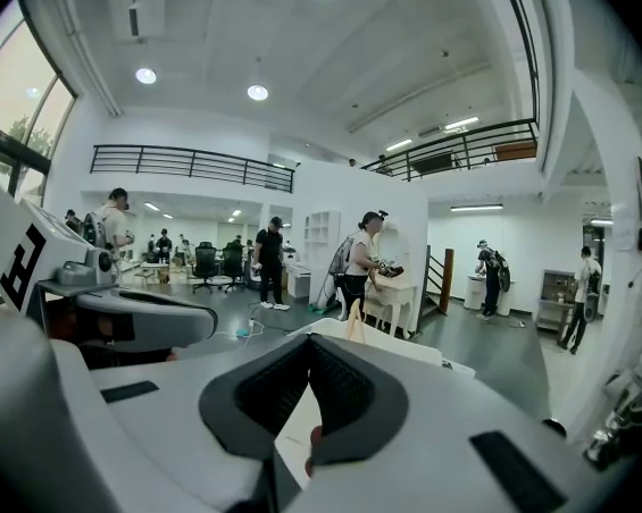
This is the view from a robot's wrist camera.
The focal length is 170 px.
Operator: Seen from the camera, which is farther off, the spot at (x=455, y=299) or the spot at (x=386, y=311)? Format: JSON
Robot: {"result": "spot at (x=455, y=299)"}
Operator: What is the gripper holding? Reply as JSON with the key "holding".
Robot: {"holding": null}
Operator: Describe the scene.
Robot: A wide-angle view shows a bright, high-ceilinged room with white walls and a grey-green floor. Several people are standing around, some wearing backpacks, among white furniture and black office chairs. Upper levels with black railings overlook the space.
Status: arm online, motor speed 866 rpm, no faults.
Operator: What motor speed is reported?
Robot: The reported motor speed is 866 rpm.
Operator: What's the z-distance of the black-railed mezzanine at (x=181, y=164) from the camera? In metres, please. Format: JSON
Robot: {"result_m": 3.28}
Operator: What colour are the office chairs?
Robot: Black
